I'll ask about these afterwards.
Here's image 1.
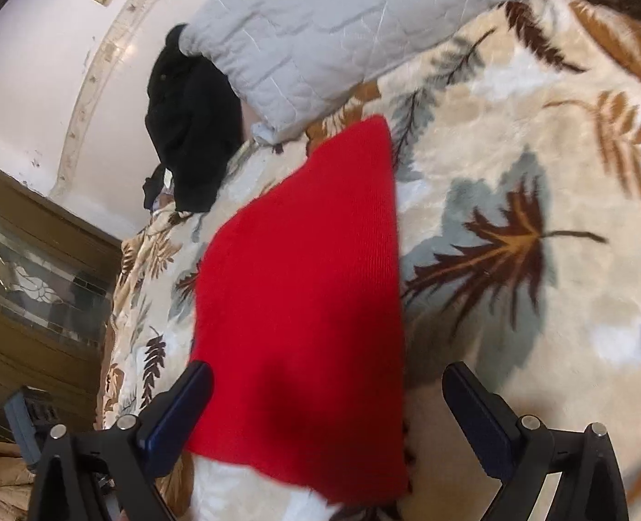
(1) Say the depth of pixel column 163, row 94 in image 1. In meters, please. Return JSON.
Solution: {"estimate_m": 0.563}
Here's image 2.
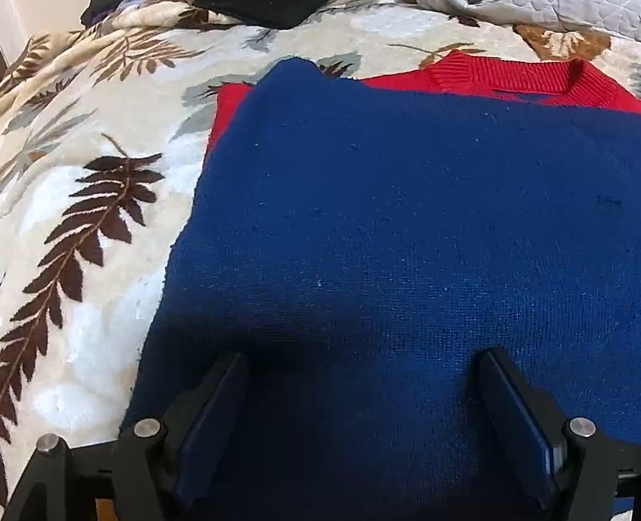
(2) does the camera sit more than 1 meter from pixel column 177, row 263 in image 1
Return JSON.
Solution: {"estimate": false}
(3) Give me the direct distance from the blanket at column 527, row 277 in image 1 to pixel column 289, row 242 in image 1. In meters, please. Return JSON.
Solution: {"estimate_m": 0.162}
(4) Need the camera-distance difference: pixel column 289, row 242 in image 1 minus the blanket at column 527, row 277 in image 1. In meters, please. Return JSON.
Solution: {"estimate_m": 0.085}
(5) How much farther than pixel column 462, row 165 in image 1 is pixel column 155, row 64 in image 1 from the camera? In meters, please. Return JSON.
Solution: {"estimate_m": 0.344}
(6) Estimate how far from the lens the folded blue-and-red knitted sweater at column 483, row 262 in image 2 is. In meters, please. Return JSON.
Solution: {"estimate_m": 0.115}
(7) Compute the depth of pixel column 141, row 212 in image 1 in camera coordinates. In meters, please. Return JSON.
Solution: {"estimate_m": 1.138}
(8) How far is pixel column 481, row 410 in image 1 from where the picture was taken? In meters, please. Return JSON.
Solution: {"estimate_m": 0.071}
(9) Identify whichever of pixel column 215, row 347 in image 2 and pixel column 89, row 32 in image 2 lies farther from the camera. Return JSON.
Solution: {"estimate": "pixel column 89, row 32 in image 2"}
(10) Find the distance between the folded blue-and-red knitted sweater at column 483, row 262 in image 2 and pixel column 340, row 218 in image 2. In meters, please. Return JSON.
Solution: {"estimate_m": 0.052}
